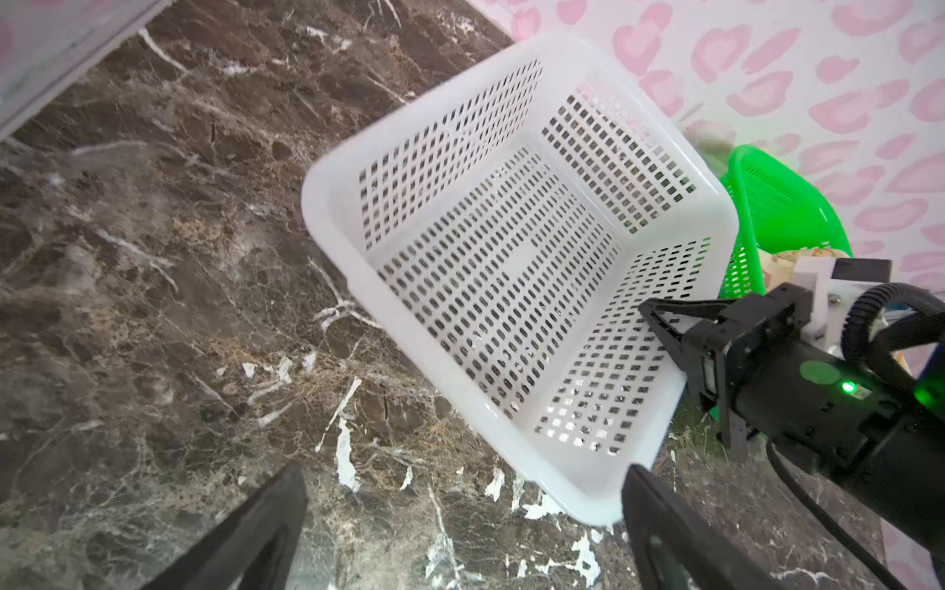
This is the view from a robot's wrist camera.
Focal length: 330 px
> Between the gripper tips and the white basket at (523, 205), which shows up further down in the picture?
the gripper tips
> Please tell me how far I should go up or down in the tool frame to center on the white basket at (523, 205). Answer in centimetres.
up: 0.4 centimetres
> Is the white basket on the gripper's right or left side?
right
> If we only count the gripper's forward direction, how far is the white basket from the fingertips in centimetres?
31.6 centimetres
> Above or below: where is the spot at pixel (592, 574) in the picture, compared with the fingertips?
below
